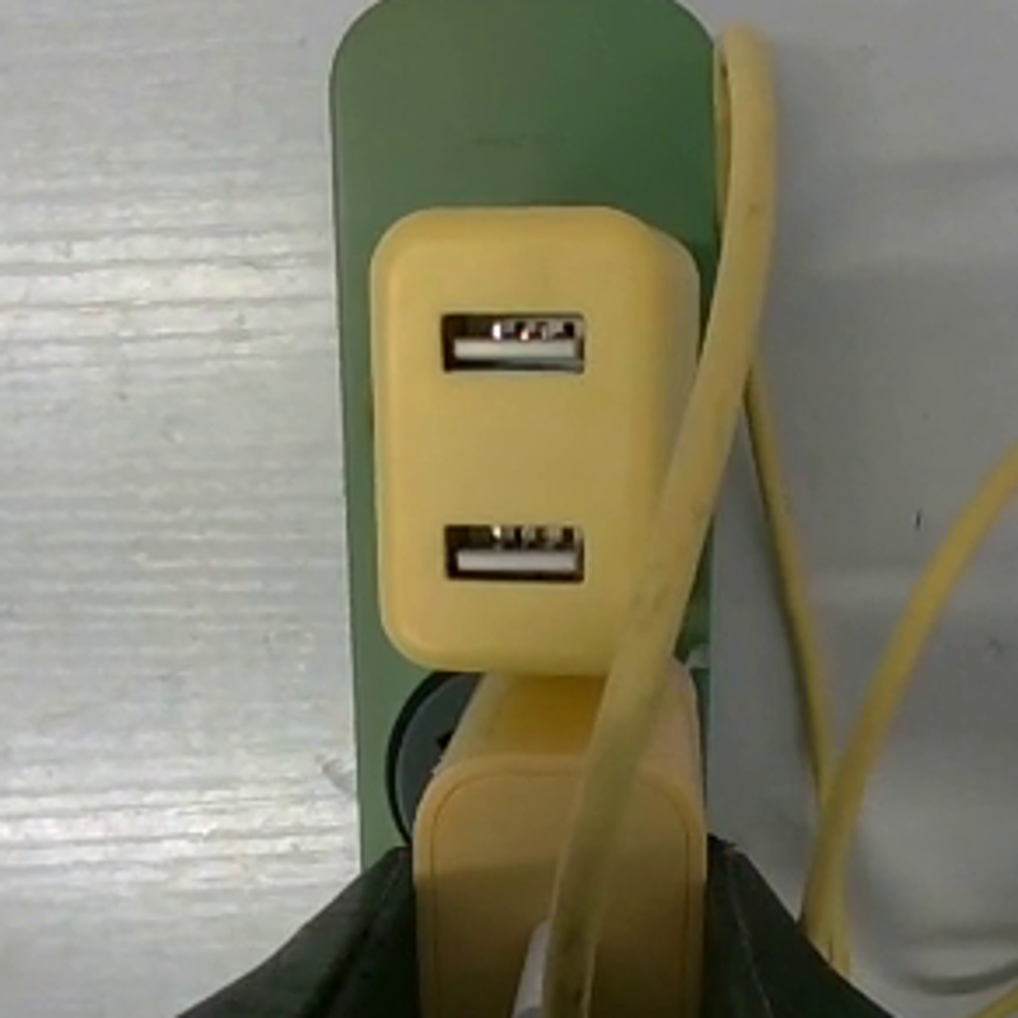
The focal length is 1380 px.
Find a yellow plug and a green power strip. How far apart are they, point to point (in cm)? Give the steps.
Yellow plug: pixel (533, 327), depth ≈ 11.8 cm
Green power strip: pixel (481, 99), depth ≈ 15.3 cm
Difference across the image ≈ 3.6 cm
Depth difference = 15.3 − 11.8 = 3.5 cm
Distance = √(difference across the image² + depth difference²) = √(3.6² + 3.5²) = 5.0 cm
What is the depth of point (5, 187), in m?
0.19
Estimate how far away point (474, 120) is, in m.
0.15
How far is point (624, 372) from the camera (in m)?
0.12
